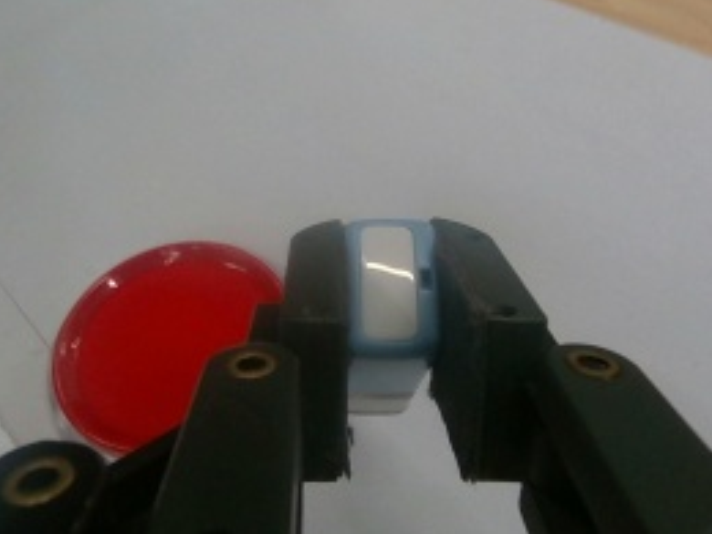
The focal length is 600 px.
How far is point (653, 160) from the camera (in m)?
0.241
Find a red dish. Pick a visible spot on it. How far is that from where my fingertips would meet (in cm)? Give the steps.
Where the fingertips would meet: pixel (380, 272), depth ≈ 11.2 cm
Red dish: pixel (162, 313), depth ≈ 19.3 cm
Forward = object depth - fingertip depth = 19.3 - 11.2 = 8.1 cm
Right of the fingertips ≈ -6.4 cm
Down from the fingertips ≈ 1.8 cm
Total distance = √(forward² + right² + down²) = √(8.1² + (-6.4)² + 1.8²) = 10.5 cm
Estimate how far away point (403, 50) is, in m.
0.302
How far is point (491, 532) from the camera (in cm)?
15.6
